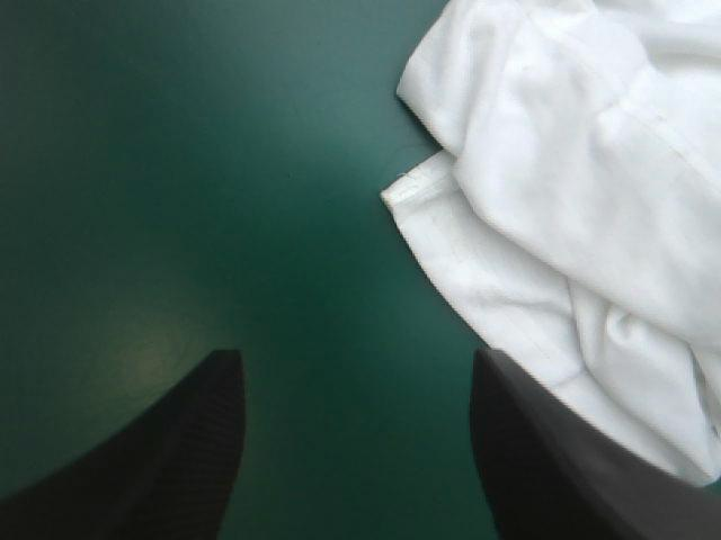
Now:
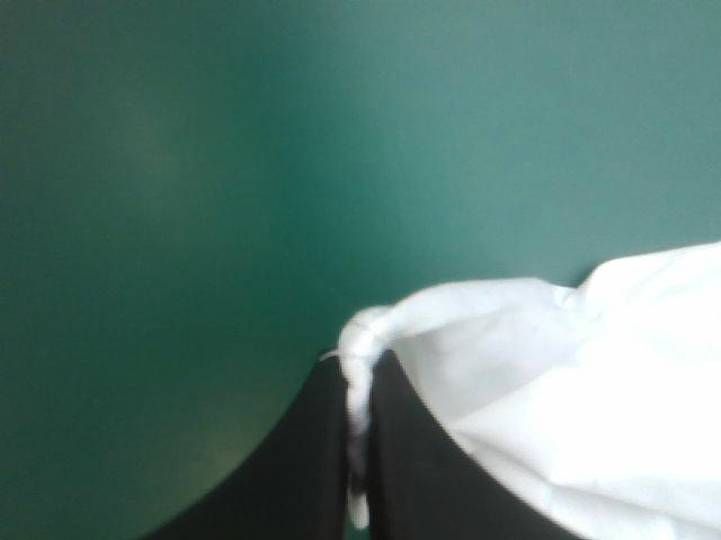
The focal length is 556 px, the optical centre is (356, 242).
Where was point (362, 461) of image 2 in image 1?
on the gripper
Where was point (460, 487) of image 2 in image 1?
on the gripper
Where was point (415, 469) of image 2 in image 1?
on the gripper
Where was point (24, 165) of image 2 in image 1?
out of view
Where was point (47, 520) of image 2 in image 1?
out of view
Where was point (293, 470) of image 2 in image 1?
on the gripper
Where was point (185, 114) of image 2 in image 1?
out of view
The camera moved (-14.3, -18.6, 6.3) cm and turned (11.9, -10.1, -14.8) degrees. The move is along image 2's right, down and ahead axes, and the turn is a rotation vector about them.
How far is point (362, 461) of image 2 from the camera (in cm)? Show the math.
Match in image 1: it moves with the camera, so can't triangulate
Depth by eye: about 10.8 cm
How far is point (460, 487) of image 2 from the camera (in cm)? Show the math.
Match in image 1: it moves with the camera, so can't triangulate
Depth by eye: about 6.9 cm
